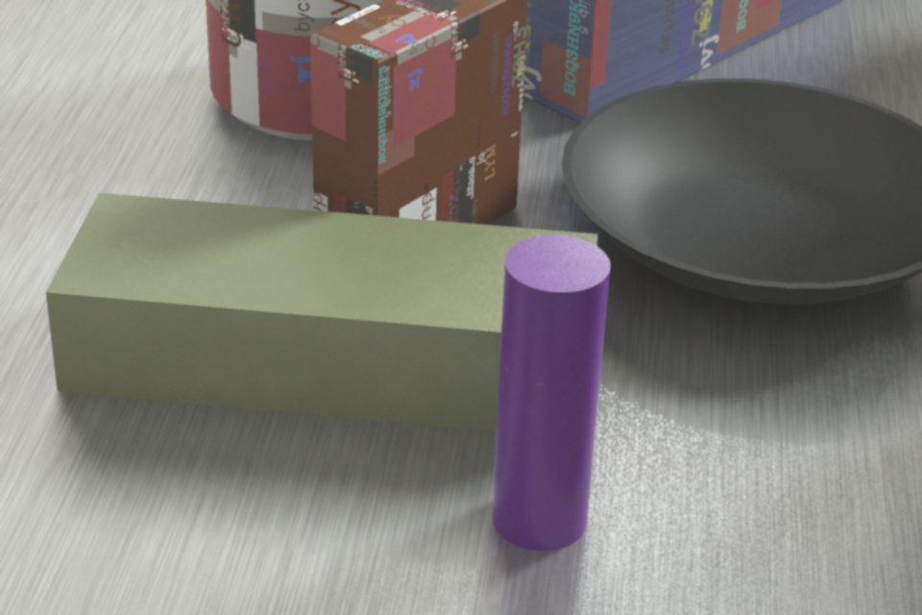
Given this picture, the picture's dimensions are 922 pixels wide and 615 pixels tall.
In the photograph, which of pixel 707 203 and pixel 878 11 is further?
pixel 878 11

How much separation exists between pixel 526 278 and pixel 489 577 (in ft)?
0.29

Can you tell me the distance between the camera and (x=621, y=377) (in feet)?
1.89

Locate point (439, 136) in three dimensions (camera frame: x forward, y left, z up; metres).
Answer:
(0.602, 0.007, 0.055)

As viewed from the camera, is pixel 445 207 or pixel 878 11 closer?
pixel 445 207

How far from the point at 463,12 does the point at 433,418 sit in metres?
0.13

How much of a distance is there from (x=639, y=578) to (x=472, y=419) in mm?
78

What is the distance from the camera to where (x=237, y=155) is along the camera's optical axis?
2.238 ft

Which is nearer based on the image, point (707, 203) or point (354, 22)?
point (354, 22)

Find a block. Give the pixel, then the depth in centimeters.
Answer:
(284, 310), 53.6 centimeters

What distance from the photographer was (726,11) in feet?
2.44

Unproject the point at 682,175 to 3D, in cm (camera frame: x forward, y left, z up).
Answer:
(66.8, -8.0, 4.8)

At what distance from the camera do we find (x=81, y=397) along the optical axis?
1.833ft

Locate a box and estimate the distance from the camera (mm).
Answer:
(420, 110), 588 mm

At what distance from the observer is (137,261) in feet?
1.82

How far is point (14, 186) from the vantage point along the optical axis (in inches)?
25.94

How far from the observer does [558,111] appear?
0.71 meters

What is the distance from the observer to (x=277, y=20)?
660 millimetres

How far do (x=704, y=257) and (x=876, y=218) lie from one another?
68 millimetres
